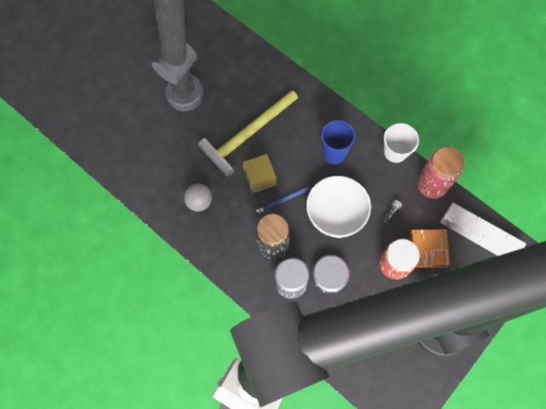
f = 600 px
Q1. Guess how far point (292, 386) is from the lens. No need to be exact.
A1. Maybe 0.7 m.

Q2. How far back from the lens is the bowl @ (339, 206)? No need to be exact.
A2. About 1.5 m from the camera.

Q3. Between the bowl @ (339, 206) and the hammer @ (243, 135), what's the distance? No need to be exact.
A3. Roughly 0.3 m.

Q4. Tell me how far into the scene the can @ (330, 273) sits, measured from the camera. No need to be exact.
A4. 1.4 m or so.

Q5. What is the true 3D distance from the can @ (330, 273) to the cup @ (399, 142)? No need to be exact.
A5. It's about 0.4 m.

Q6. what is distance of point (10, 135) to the camera
No need to be exact.
A6. 2.2 m or so.

Q7. Compute the norm of the vector from point (10, 135) to point (341, 176). No need to be exact.
A7. Roughly 1.4 m in a straight line.

